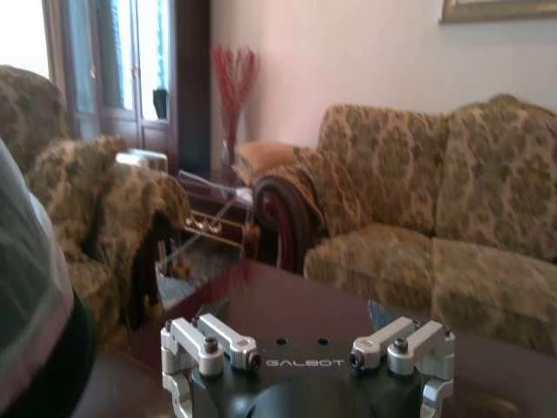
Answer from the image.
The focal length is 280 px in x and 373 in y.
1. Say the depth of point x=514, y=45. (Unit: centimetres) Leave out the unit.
166
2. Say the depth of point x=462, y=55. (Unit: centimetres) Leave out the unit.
178
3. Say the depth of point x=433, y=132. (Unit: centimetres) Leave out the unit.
165
